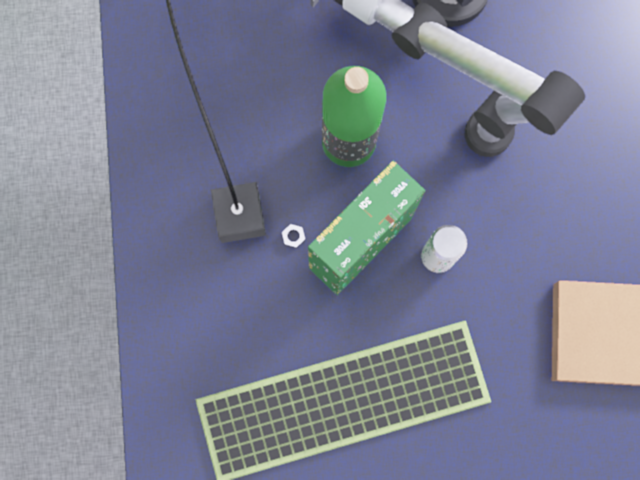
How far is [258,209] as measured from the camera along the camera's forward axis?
1.558m

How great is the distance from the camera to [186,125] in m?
1.644

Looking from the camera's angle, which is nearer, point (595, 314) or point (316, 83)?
point (595, 314)

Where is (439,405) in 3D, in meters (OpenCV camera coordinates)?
(0.183, 0.253, 1.555)

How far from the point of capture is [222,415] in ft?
5.087

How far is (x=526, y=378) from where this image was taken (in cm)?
157.9

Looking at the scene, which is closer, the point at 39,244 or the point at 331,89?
the point at 331,89

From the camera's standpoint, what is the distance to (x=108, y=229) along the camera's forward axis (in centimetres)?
256.8

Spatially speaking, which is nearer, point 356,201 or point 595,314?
point 356,201

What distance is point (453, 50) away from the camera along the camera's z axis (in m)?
1.471

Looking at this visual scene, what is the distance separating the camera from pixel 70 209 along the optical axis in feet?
8.453

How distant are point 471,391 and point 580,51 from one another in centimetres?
58.5

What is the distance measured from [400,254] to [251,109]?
337 mm

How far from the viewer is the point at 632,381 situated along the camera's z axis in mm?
1539

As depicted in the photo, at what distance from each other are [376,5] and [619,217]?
1.681ft

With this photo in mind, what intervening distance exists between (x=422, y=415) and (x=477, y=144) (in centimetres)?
43.2

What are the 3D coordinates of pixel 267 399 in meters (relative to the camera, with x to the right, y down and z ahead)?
(-0.080, 0.244, 1.555)
